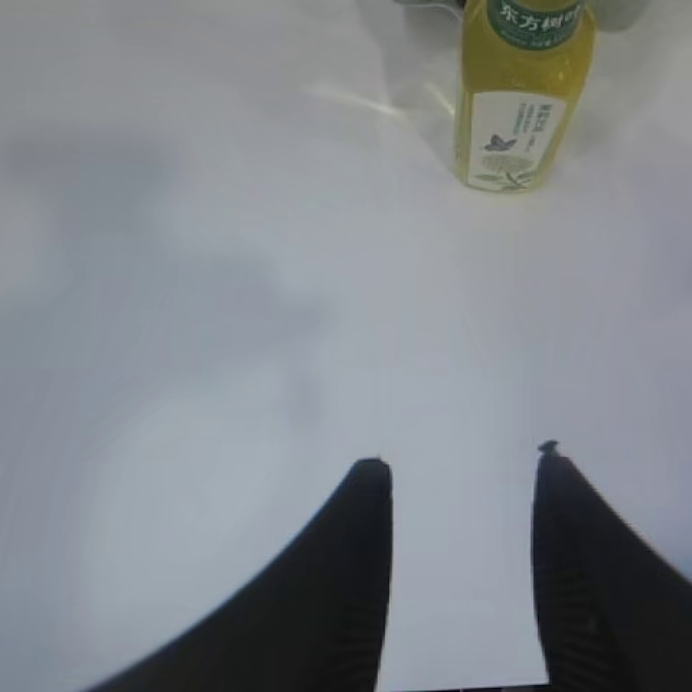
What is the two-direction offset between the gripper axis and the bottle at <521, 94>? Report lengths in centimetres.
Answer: right: 2.9 cm / up: 5.4 cm
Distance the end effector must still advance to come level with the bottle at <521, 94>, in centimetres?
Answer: approximately 24.1 cm
